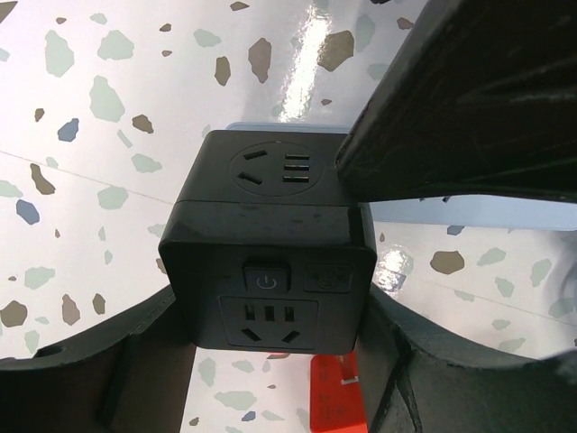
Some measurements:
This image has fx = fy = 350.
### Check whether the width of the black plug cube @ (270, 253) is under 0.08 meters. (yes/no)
Yes.

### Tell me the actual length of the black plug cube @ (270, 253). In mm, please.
80 millimeters.

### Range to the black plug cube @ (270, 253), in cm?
9.2 centimeters.

